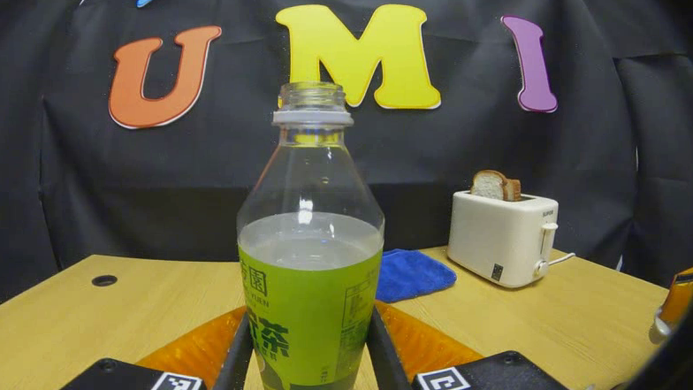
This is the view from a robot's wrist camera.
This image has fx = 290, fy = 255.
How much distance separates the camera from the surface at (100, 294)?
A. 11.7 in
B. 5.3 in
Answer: A
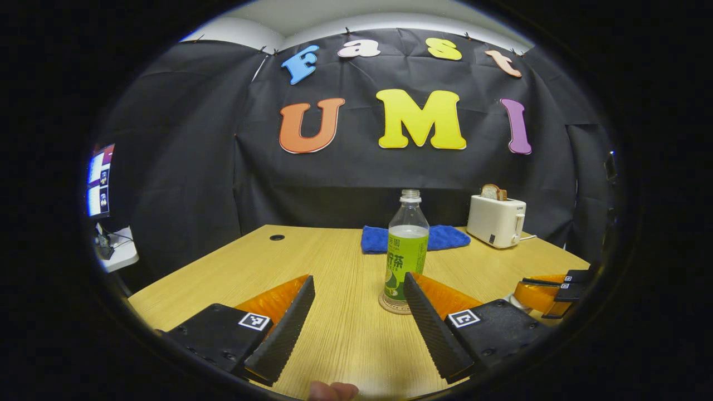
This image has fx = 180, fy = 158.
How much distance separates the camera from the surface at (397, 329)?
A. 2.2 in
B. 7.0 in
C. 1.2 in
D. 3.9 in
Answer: B
